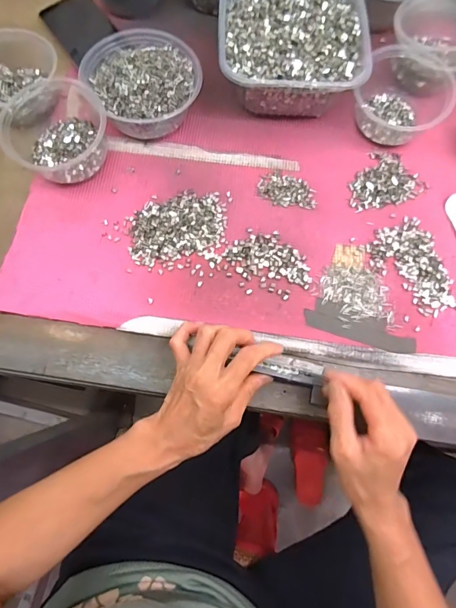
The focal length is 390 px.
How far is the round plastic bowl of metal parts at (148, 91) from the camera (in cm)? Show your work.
Edges: (79, 77), (203, 77)
Actual span ≈ 15.1 cm
Apparent span = 203 − 79 = 124 px
Depth = focal length × actual span / apparent span = 390 × 15.1 / 124 = 47.5 cm
